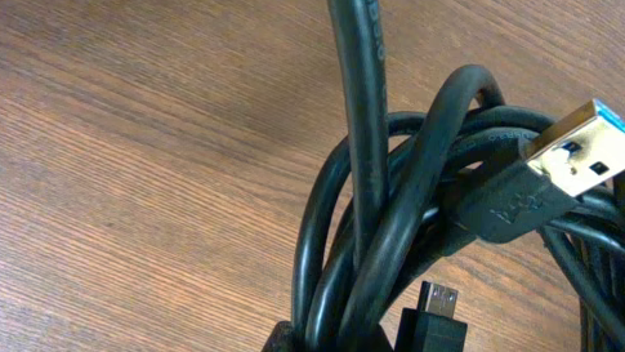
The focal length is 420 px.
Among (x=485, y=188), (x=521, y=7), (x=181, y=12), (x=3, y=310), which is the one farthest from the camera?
(x=521, y=7)

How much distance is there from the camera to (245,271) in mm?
244

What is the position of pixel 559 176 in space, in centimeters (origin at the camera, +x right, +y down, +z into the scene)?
(5.5, 0.0, 8.9)

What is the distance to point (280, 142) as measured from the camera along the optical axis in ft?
0.84

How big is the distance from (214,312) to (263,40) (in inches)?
6.49

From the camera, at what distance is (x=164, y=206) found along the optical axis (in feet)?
0.79

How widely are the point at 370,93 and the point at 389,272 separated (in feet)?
0.11

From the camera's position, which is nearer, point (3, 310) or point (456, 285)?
point (3, 310)

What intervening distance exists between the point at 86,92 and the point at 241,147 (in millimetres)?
90

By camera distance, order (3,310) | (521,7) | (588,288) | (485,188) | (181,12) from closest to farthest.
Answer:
1. (485,188)
2. (588,288)
3. (3,310)
4. (181,12)
5. (521,7)

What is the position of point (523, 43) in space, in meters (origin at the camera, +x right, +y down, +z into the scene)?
(0.150, -0.094, 0.291)

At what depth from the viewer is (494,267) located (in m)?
0.27

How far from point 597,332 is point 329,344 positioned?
93mm

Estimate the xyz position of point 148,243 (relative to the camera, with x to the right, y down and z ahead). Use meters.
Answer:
(-0.091, 0.038, 0.238)

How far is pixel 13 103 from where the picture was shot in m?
0.24

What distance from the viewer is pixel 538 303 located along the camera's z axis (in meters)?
0.27

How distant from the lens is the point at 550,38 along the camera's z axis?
29.5 centimetres

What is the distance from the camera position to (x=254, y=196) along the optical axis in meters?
0.25

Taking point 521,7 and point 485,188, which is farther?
point 521,7

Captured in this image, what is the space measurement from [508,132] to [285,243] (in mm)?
168

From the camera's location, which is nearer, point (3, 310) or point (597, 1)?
point (3, 310)

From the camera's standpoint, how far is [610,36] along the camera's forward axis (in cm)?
30.4

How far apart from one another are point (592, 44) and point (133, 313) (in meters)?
0.36
